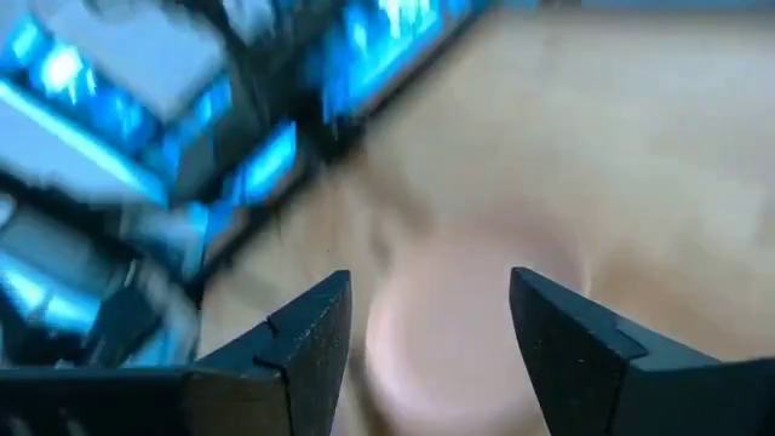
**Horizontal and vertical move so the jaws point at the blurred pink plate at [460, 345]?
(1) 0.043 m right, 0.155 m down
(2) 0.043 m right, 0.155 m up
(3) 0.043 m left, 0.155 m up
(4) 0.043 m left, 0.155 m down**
(1)

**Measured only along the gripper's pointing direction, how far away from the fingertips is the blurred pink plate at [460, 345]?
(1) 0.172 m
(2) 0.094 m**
(1)

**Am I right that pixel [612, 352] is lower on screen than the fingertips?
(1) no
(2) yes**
(2)

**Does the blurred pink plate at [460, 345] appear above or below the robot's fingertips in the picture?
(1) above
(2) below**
(2)

